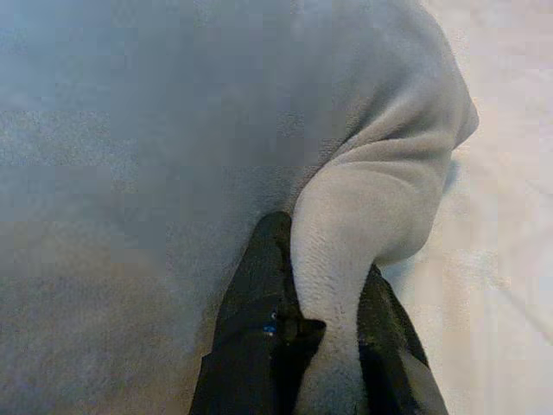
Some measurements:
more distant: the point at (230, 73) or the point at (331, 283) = the point at (230, 73)
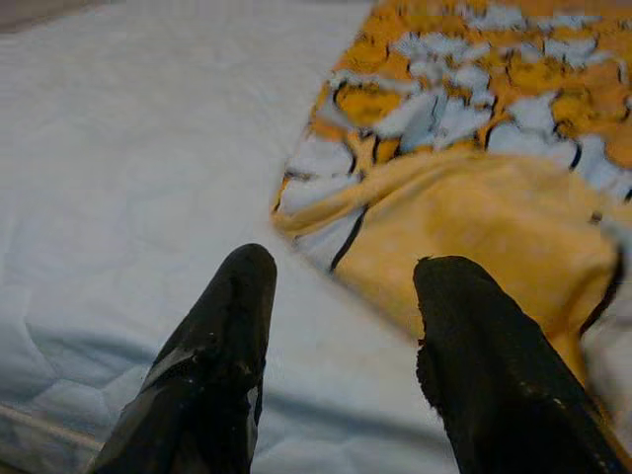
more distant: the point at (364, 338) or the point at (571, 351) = the point at (364, 338)
